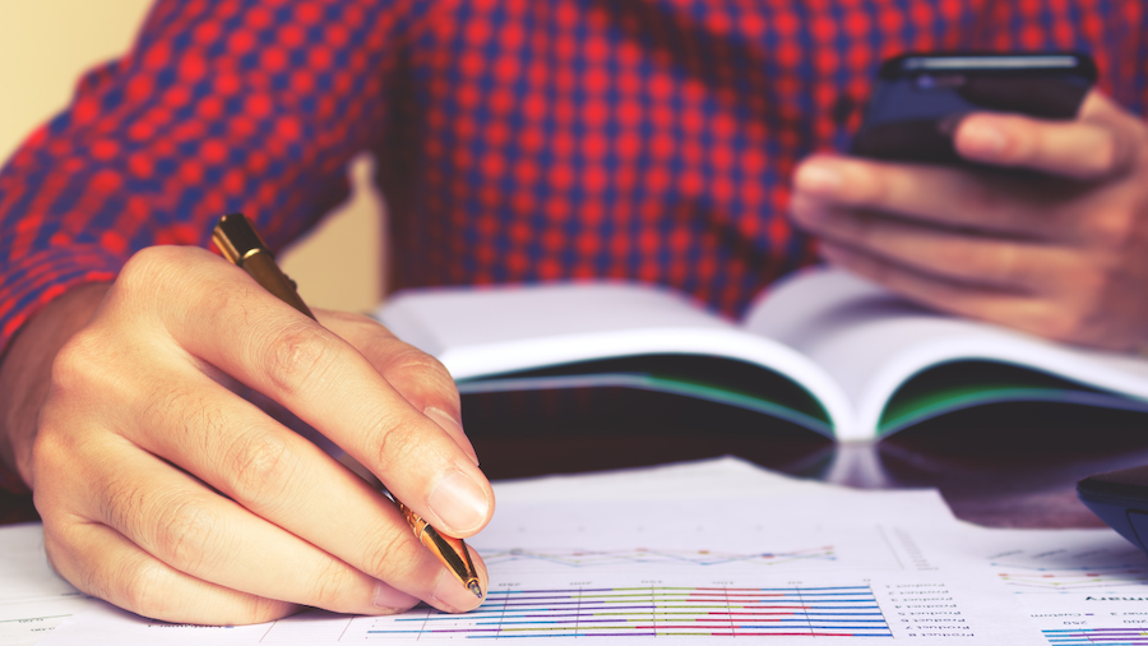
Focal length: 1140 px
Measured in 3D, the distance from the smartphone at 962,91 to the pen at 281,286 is twenty-six centimetres.
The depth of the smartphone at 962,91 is forty-one centimetres.
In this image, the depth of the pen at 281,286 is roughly twenty-six centimetres.
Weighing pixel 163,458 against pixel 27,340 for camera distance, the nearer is pixel 163,458.
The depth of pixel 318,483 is twenty-four centimetres.
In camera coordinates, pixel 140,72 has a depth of fifty-one centimetres.
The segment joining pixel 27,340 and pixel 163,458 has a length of eleven centimetres.
